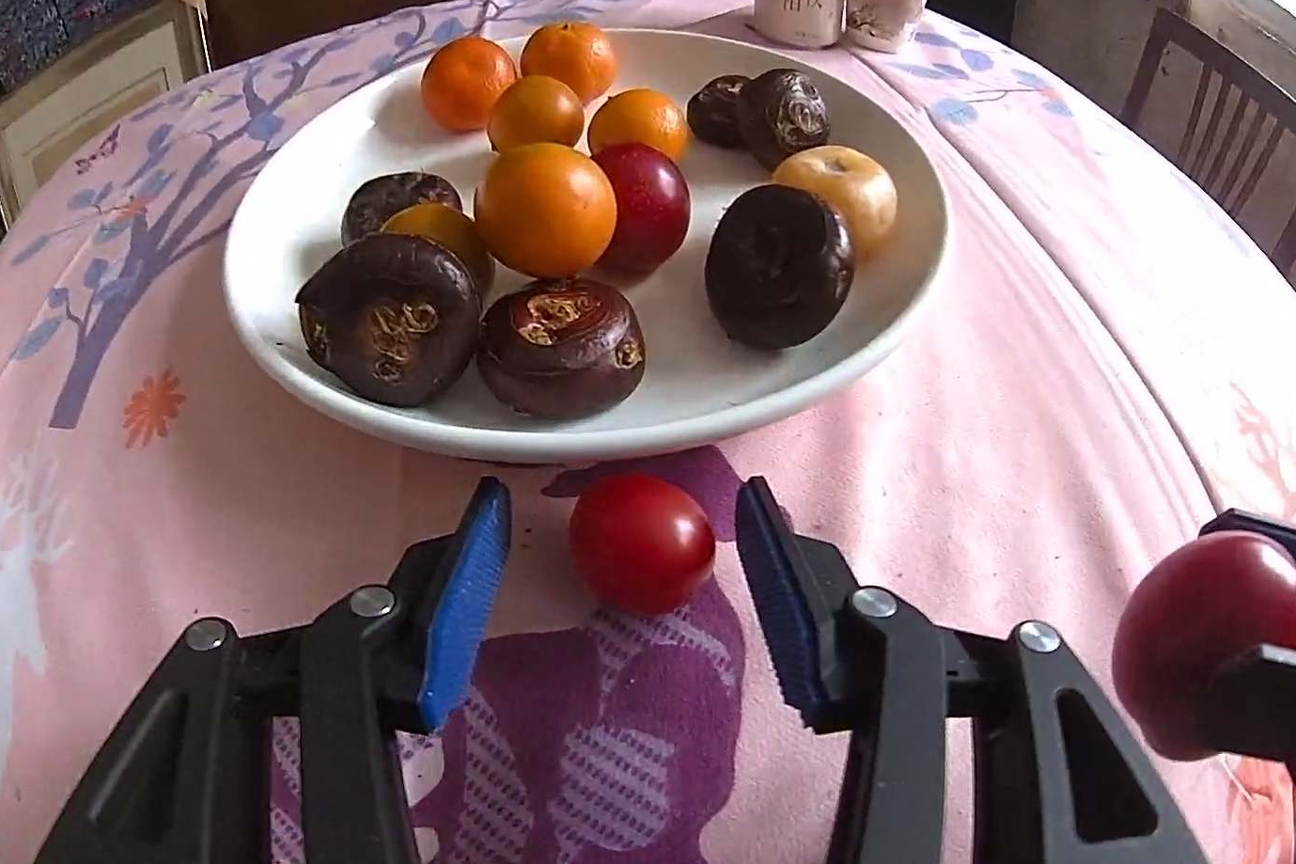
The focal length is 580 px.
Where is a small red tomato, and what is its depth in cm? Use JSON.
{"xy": [641, 539], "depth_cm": 10.7}
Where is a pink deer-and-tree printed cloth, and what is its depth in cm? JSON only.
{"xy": [1106, 373], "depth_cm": 15.1}
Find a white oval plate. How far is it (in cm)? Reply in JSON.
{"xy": [704, 390], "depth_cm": 14.6}
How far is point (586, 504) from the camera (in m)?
0.115
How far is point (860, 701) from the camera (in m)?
0.061
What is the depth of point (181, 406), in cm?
15.6
